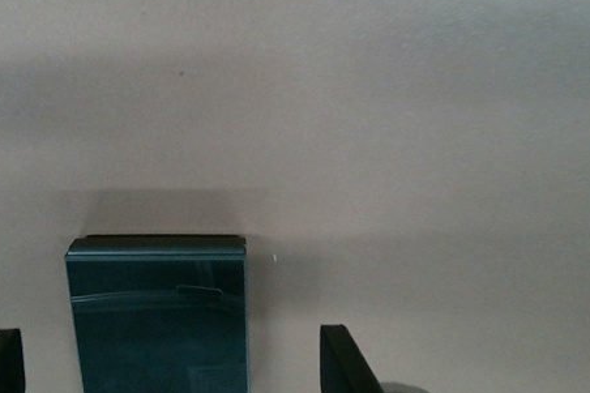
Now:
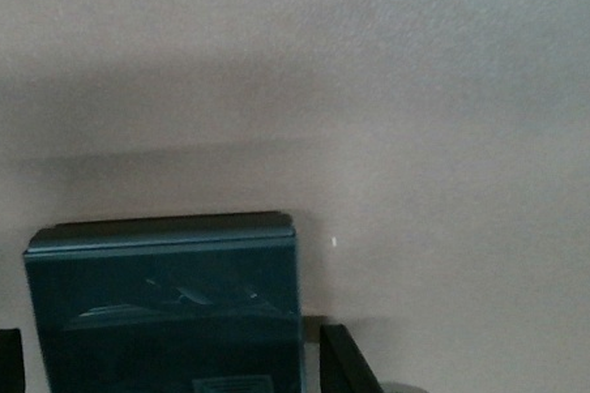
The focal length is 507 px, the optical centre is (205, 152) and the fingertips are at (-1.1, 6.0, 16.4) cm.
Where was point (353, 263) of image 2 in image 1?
[288, 274]
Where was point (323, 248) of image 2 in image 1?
[266, 262]
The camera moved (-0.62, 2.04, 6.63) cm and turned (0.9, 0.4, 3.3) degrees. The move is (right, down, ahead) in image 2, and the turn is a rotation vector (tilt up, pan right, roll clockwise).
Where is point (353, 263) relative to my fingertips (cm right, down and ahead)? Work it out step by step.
Same point in image 1: (288, 274)
Lens distortion: small
Without the rotation = (288, 274) rotated by (-0.9, -0.4, -3.3) degrees = (292, 277)
Disparity in x = 292 - 353 = -61 px
Pixels from centre = 292 - 205 = 87 px
Depth = (focal length * move right - pixels from centre * move ahead) / disparity = (507 * (-0.62) - 87 * 6.63) / (-61) = (-314.34 - 576.81) / (-61) = -891.15 / (-61) = 14.6 cm
Right of the camera = (x - centre x) * depth / focal length = (353 - 205) * 14.6 / 507 = 4.3 cm
Down from the camera = (y - centre y) * depth / focal length = (263 - 152) * 14.6 / 507 = 3.2 cm
From the fingertips = (right, down, depth) - fingertips = (4.3, 3.2, 14.6) - (-1.1, 6.0, 16.4) = (5.4, -2.8, -1.8) cm
If I closed now, would that point be between the fingertips? no
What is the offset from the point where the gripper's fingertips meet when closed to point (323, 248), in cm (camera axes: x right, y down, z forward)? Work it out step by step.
Same point in image 1: (266, 262)
Lens distortion: small
Without the rotation = (266, 262) rotated by (-0.9, -0.4, -3.3) degrees = (269, 267)
Disparity in x = 269 - 323 = -54 px
Pixels from centre = 269 - 205 = 64 px
Depth = (focal length * move right - pixels from centre * move ahead) / disparity = (507 * (-0.62) - 64 * 6.63) / (-54) = (-314.34 - 424.32) / (-54) = -738.66 / (-54) = 13.7 cm
Right of the camera = (x - centre x) * depth / focal length = (323 - 205) * 13.7 / 507 = 3.2 cm
Down from the camera = (y - centre y) * depth / focal length = (248 - 152) * 13.7 / 507 = 2.6 cm
From the fingertips = (right, down, depth) - fingertips = (3.2, 2.6, 13.7) - (-1.1, 6.0, 16.4) = (4.3, -3.4, -2.7) cm
If I closed now, would that point be between the fingertips? no
